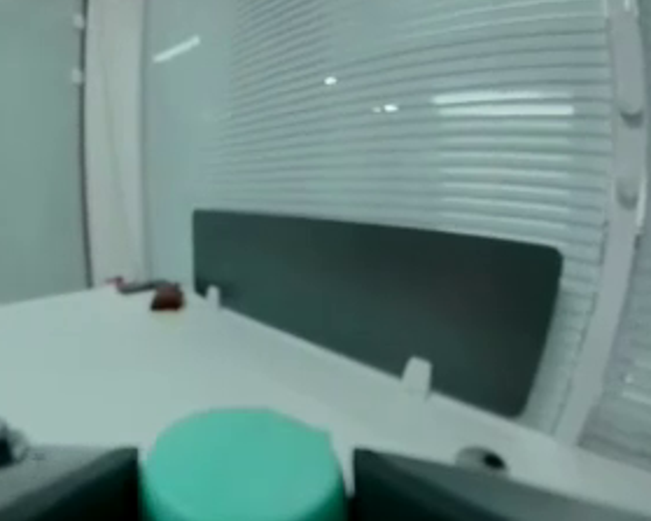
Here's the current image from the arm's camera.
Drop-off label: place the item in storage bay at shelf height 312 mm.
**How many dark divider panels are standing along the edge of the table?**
There is one dark divider panel.

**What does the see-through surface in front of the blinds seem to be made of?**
Probably glass

**More than 0.03 m between the camera and the spot located at x=241, y=496? Reply YES or NO.**
YES

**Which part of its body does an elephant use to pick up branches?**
An elephant uses its trunk to pick up branches.

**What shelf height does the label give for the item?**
312 mm

**Is the spot at x=355, y=94 more distant from the camera than 1 m? Reply YES or NO.**
NO

**Quick one: the spot at x=40, y=276 nearer the lens than the spot at x=297, y=286? Reply YES or NO.**
NO

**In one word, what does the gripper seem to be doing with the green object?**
Holding

